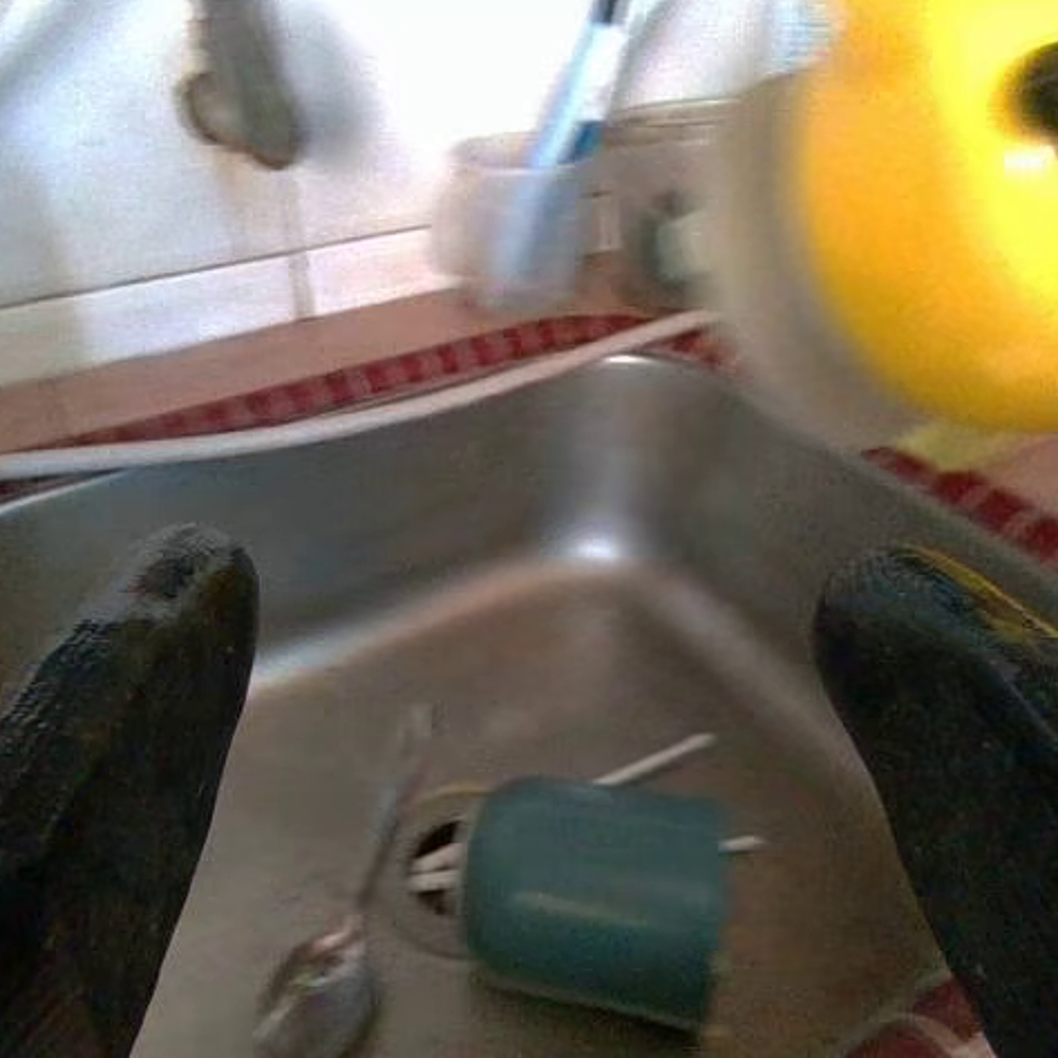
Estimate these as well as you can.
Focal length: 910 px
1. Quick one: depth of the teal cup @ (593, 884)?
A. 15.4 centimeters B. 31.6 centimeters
B. 31.6 centimeters
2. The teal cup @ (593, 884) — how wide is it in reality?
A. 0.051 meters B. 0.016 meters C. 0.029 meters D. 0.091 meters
D. 0.091 meters
